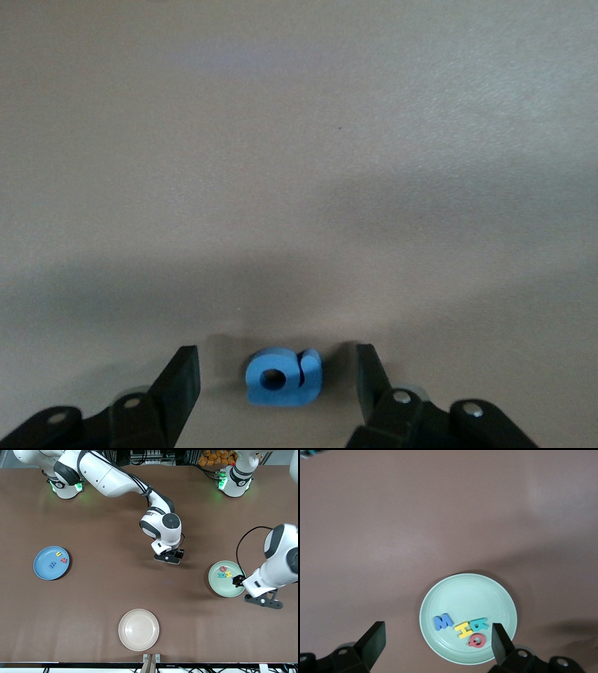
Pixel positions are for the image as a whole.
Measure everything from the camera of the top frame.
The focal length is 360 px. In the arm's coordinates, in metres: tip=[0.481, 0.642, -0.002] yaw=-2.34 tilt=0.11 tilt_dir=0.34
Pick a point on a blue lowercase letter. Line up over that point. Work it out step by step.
Blue lowercase letter: pixel (284, 378)
Going straight down, the gripper lands at: (276, 357)
Error right in the image: about 0.003 m
Error up in the image: about -0.009 m
Image right, in the arm's axes = (cos(yaw), sin(yaw)) = (cos(-2.34), sin(-2.34)) = (-0.696, -0.718)
Image up, in the arm's axes = (-sin(yaw), cos(yaw)) = (0.718, -0.696)
Move = error right * image right + error up * image up = 0.003 * (-0.696, -0.718) + (-0.009) * (0.718, -0.696) = (-0.009, 0.004) m
New position = tip + move = (0.481, 0.642) + (-0.009, 0.004) = (0.472, 0.646) m
Length of the move = sqrt((-0.009)^2 + 0.004^2) = 0.010 m
Lined up already (within 0.02 m)? 0.010 < 0.02, so yes
